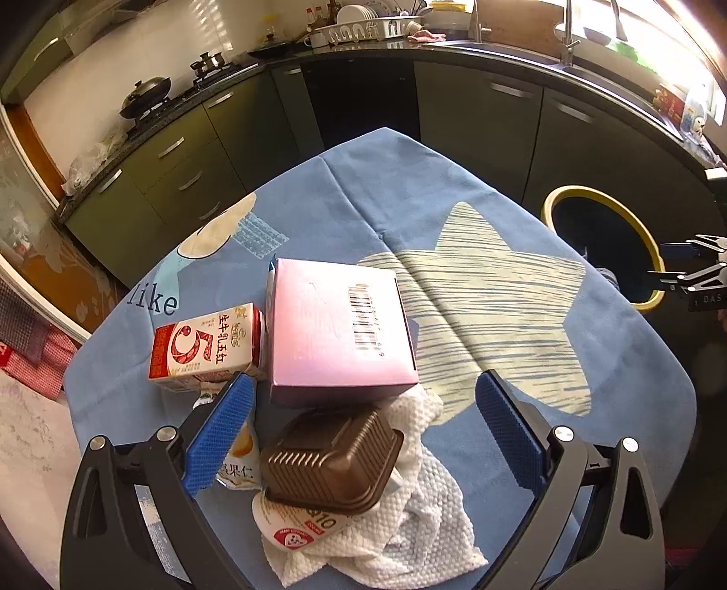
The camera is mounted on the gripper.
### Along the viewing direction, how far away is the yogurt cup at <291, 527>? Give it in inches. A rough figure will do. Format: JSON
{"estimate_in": 4}

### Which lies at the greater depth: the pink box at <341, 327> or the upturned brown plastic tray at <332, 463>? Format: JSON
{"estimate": "pink box"}

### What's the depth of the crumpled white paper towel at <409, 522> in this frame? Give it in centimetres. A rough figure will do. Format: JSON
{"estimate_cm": 14}

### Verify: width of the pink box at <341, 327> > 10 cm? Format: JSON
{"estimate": false}

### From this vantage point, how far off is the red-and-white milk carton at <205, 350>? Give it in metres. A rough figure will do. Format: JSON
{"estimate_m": 0.19}

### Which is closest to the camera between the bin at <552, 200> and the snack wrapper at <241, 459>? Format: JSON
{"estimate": "snack wrapper"}

